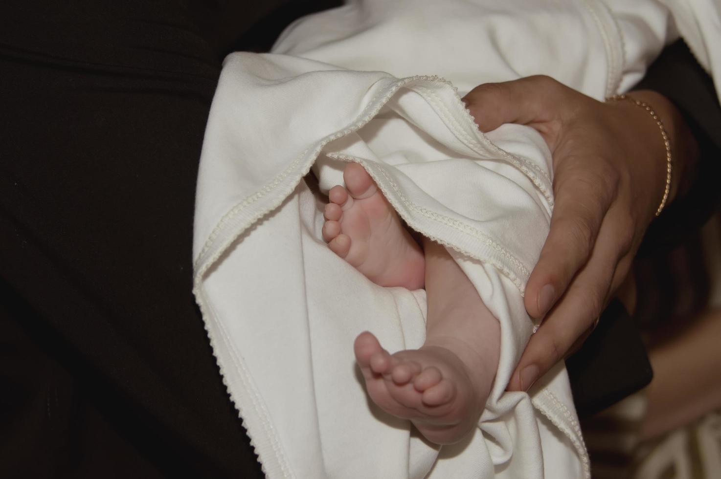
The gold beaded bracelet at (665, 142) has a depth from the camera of 18.8 inches.
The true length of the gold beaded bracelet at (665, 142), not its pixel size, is 2.4 inches.
